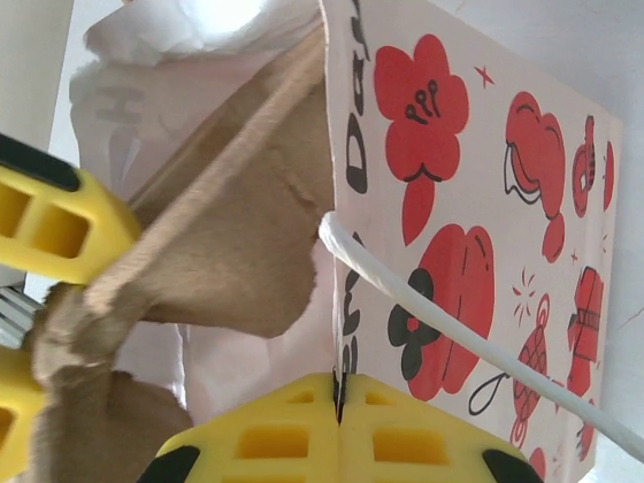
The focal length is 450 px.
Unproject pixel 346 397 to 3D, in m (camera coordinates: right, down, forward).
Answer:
(0.004, 0.027, 0.079)

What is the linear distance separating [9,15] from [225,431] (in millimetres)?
876

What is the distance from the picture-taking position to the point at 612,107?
0.980 feet

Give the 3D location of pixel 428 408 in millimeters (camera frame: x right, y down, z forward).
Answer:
(18, 28, 75)

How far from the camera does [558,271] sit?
8.61 inches

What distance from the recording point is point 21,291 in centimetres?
76.3

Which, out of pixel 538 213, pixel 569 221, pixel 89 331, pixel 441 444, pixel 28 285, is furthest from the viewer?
pixel 28 285

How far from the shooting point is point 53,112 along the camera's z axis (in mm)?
713

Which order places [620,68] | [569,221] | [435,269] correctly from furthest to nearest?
[620,68], [569,221], [435,269]

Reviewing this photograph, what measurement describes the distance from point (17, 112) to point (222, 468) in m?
0.87

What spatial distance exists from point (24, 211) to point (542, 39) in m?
0.35

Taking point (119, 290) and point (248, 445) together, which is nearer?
point (248, 445)

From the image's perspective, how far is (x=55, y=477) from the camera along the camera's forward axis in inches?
4.07

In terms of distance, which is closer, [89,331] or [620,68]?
[89,331]

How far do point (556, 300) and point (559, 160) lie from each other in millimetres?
68

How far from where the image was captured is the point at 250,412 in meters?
0.07

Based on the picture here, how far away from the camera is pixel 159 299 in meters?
0.11

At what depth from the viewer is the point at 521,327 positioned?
19.5 cm

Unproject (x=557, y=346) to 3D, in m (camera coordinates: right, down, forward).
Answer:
(0.119, 0.053, 0.224)

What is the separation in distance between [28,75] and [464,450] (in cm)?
89.5

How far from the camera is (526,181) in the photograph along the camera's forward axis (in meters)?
0.18

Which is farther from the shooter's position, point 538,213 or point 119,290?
point 538,213

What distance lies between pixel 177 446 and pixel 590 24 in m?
0.37
